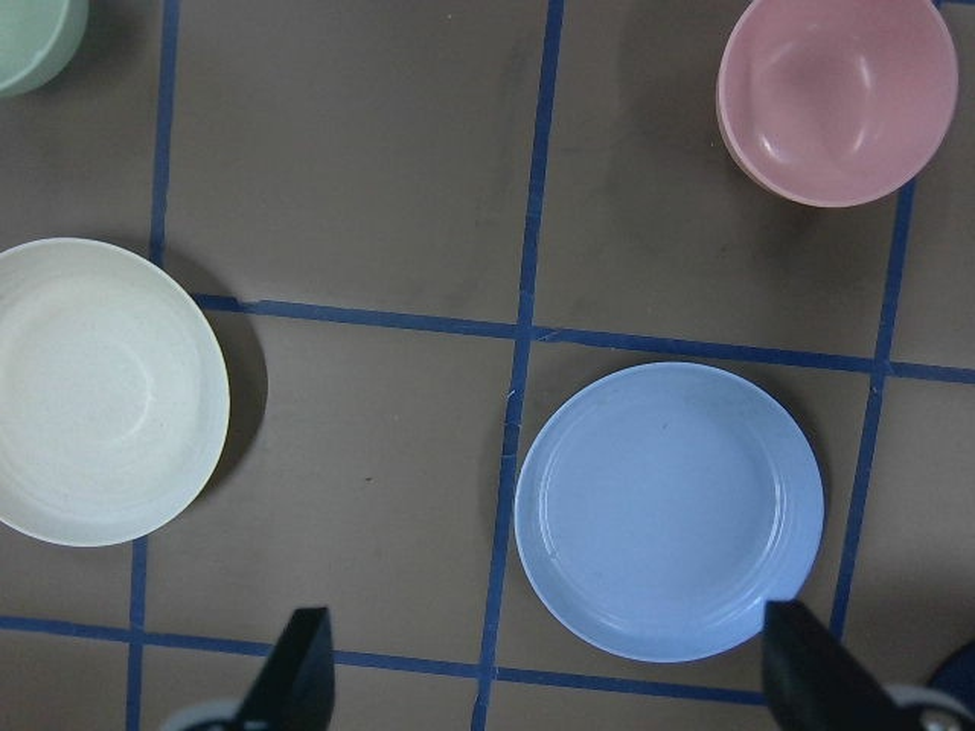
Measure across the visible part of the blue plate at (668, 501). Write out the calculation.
Real span ≈ 20.3 cm
Opposite edges: (559, 619), (776, 402)
Span in pixels = √((776 − 559)² + (619 − 402)²) = 307 px
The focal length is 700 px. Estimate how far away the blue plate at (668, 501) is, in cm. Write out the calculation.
Distance from the camera = focal length × real span ÷ span in pixels = 700 × 20.3 ÷ 307 = 46.3 cm
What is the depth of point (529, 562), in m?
0.469
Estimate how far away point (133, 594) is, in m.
0.491
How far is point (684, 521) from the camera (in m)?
0.482
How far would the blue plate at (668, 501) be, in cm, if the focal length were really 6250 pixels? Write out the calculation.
Distance from the camera = focal length × real span ÷ span in pixels = 6250 × 20.3 ÷ 307 = 413.3 cm
